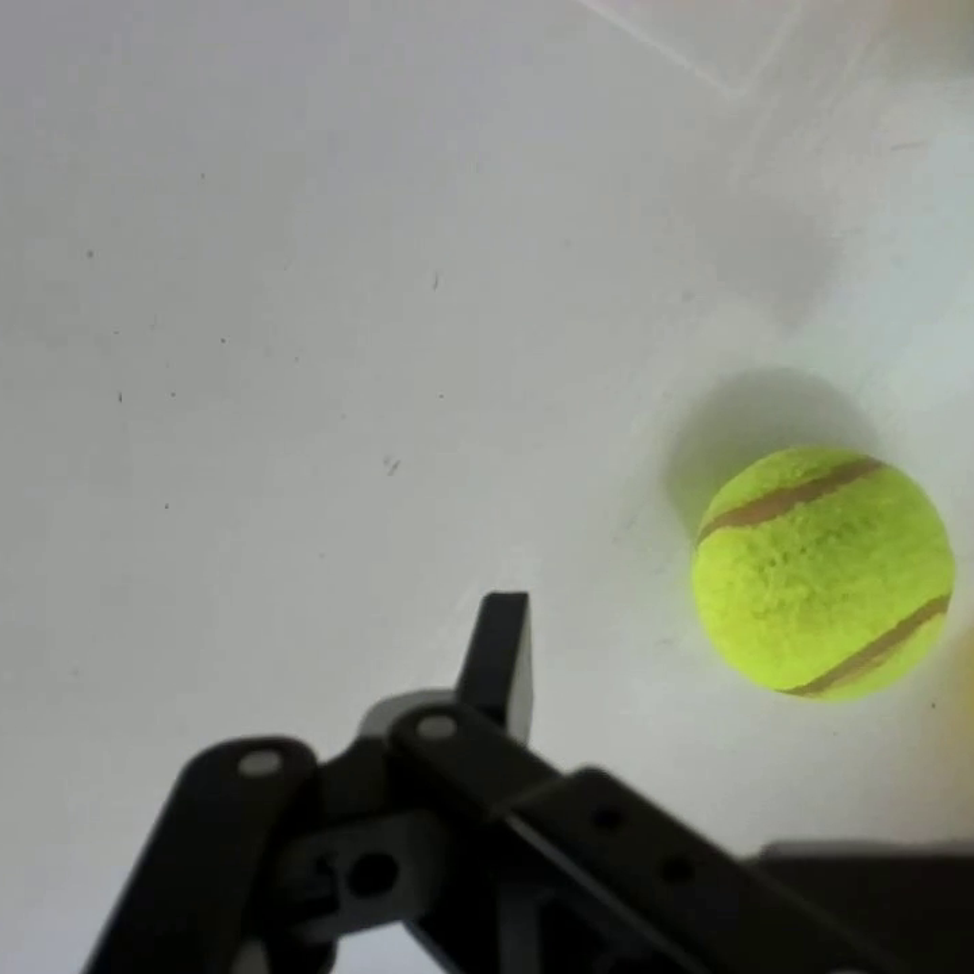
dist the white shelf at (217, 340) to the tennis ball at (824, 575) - 160 millimetres.
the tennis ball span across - 62 millimetres.
